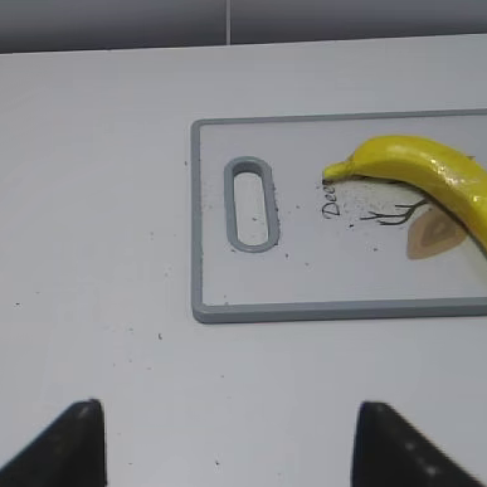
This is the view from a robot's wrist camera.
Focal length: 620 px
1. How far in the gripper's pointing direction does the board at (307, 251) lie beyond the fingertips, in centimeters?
33.7
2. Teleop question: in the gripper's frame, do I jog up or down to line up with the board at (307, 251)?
down
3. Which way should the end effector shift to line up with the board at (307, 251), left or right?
right
